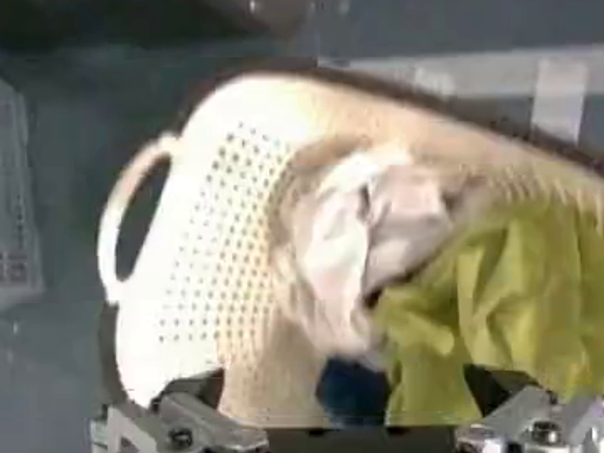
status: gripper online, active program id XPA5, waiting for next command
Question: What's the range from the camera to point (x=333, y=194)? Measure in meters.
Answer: It's about 0.409 m away.

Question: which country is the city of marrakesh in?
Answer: morocco

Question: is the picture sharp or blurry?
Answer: blurry

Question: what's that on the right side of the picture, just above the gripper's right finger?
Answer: it's a crumpled piece of yellow-green fabric.

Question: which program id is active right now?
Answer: the active program id is XPA5.

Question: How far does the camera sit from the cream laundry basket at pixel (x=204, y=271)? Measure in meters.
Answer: I'd estimate 0.453 m.

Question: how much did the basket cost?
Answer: can't tell from the photo

